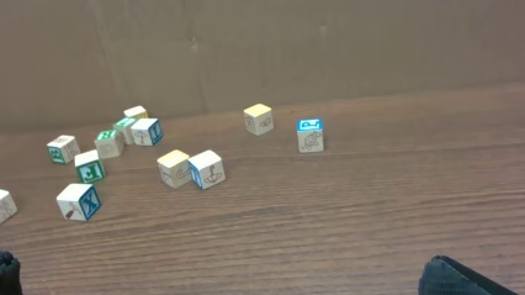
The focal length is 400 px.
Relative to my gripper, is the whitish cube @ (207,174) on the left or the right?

Left.

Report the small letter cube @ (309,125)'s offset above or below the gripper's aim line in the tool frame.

12.6 centimetres down.

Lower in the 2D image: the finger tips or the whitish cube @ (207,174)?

The finger tips.

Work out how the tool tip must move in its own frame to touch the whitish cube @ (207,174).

2.8 centimetres left, 16.5 centimetres down and 31.8 centimetres forward.

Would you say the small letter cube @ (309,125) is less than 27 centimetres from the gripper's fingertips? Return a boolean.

False

